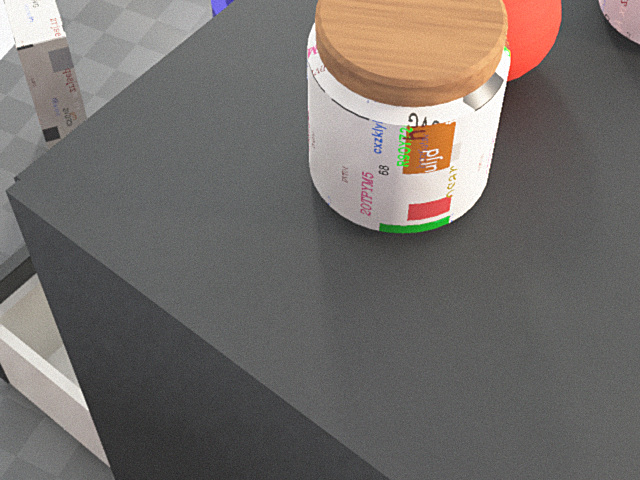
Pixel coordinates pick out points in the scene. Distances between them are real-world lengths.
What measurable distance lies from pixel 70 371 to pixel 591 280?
51.7 centimetres

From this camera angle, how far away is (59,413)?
0.84 metres

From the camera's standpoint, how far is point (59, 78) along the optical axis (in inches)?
34.75

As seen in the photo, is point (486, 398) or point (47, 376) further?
point (47, 376)

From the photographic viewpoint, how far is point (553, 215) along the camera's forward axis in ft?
1.67

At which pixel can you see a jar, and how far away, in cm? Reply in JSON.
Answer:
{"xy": [404, 107], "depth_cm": 43.5}

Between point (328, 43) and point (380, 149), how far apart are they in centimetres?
4.8

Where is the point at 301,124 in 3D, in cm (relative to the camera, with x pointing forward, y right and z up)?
(53.9, -0.9, 5.6)

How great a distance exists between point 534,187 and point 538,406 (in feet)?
0.37

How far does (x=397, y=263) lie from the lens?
0.49 m

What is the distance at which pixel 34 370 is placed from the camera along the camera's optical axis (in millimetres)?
795

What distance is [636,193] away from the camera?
515mm

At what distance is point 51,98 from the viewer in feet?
2.94

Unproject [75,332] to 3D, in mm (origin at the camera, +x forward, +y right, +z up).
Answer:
(599, -131, -50)

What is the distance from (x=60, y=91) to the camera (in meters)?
0.89

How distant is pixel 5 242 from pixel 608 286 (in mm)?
629

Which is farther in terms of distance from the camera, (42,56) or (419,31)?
(42,56)

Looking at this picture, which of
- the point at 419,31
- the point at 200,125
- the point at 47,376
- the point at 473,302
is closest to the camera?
the point at 419,31
